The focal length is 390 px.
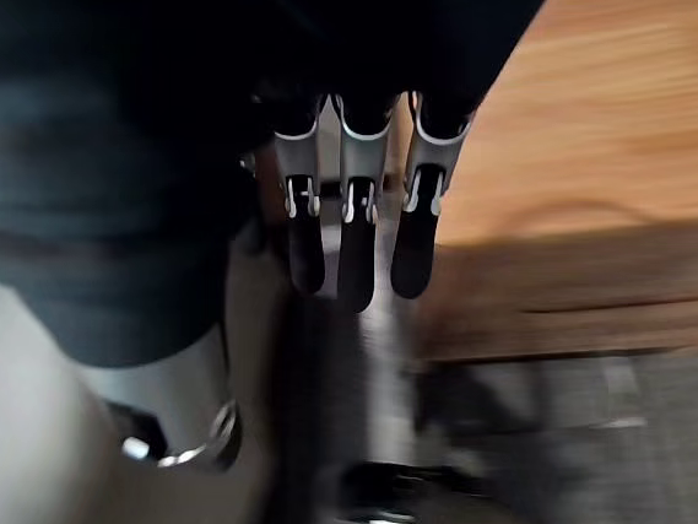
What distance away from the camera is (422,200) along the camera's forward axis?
0.151 meters

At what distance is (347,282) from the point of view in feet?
0.534

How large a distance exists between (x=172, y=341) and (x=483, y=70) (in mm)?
151

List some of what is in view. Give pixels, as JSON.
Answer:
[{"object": "wooden bedside cabinet", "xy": [574, 174]}]

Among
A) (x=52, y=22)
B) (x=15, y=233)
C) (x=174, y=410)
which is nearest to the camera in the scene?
(x=52, y=22)

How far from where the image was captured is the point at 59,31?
81 millimetres

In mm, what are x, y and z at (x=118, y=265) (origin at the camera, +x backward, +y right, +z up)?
(-128, -78, -1)

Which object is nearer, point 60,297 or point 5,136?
point 5,136

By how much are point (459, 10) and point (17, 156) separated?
112 mm

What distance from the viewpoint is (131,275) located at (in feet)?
0.435

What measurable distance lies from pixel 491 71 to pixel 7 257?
15.7 centimetres

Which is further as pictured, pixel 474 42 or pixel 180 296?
pixel 180 296

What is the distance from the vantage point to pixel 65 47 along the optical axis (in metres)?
0.083

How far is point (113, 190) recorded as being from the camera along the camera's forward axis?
4.41 inches

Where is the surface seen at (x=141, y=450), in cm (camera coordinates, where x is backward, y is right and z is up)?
(-19.4, -10.8, -9.8)

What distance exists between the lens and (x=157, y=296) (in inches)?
5.66

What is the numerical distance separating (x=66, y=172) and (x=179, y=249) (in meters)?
0.040

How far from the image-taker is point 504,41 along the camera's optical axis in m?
0.095
